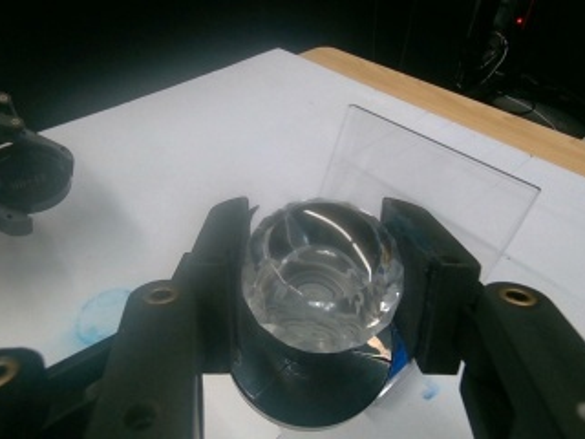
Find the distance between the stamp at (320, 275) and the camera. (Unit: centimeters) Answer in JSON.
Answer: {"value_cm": 8.6}
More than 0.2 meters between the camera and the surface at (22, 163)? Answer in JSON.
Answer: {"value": true}
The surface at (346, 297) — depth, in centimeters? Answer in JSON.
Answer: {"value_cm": 8.4}
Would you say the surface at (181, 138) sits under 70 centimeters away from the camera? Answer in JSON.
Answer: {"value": true}
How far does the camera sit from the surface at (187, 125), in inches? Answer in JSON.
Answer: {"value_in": 17.9}
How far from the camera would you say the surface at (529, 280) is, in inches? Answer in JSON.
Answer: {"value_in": 11.2}
